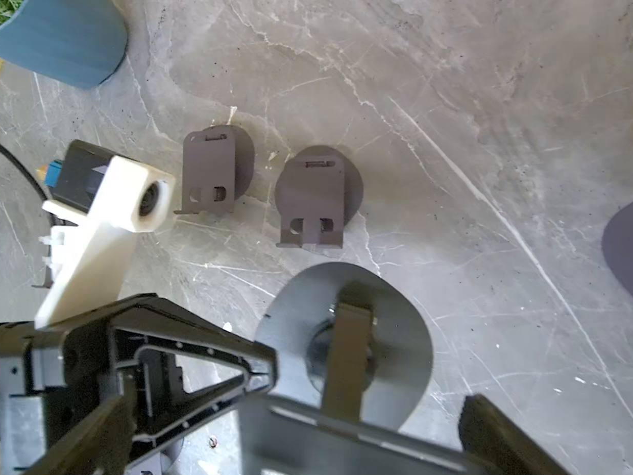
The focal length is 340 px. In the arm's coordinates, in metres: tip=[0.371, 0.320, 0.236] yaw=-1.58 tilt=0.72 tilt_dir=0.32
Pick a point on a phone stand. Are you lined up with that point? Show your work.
Phone stand: pixel (346, 325)
Where the gripper would land, going straight down: (360, 335)
Gap right in the picture ≈ 0.009 m (as if seen from straight overhead; perspective puts the point's pixel left of the landing spot)
Gap up in the picture ≈ 0.019 m
Picture right, in the arm's axes = (cos(yaw), sin(yaw)) = (cos(-1.58), sin(-1.58)) = (-0.009, -1.000)
Picture up, in the arm's axes = (-sin(yaw), cos(yaw)) = (1.000, -0.009)
Move = gap right · picture right + gap up · picture up = 0.009 · (-0.009, -1.000) + 0.019 · (1.000, -0.009) = (0.019, -0.009) m
Target = tip + move = (0.371, 0.320) + (0.019, -0.009) = (0.390, 0.311) m
Length of the move = √(0.019² + (-0.009)²) = 0.021 m
Lined up (within 0.02 m)? 0.021 ≥ 0.02, so no
